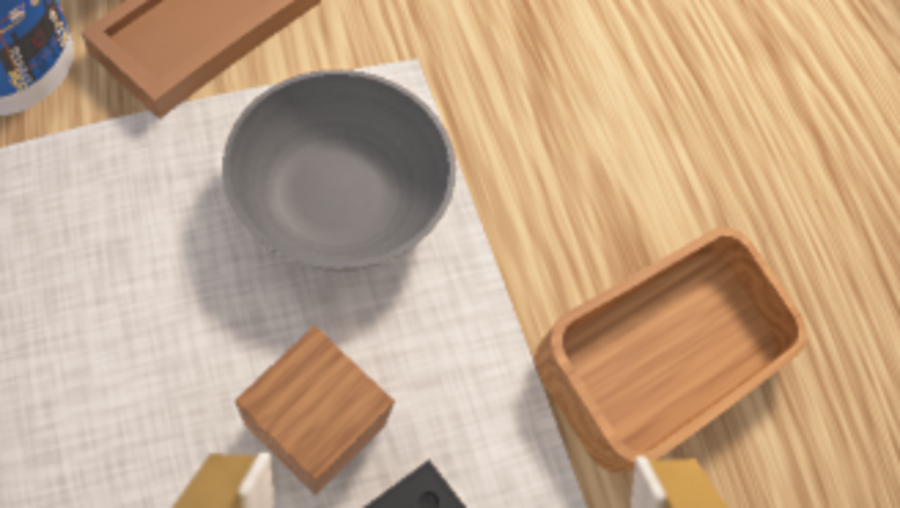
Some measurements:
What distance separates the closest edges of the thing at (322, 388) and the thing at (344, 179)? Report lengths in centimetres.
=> 3
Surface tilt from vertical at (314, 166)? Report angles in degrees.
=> 90
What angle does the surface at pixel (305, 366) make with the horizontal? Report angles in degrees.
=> 0
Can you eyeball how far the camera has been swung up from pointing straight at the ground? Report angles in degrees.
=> 27
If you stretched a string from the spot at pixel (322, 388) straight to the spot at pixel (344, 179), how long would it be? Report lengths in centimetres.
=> 12
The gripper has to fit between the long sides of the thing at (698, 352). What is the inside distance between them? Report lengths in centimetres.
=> 6
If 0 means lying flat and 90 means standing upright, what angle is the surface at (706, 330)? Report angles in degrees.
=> 0
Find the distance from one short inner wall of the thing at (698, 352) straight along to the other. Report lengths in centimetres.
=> 12
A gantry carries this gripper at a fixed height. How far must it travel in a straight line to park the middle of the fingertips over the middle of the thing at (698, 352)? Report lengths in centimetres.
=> 16
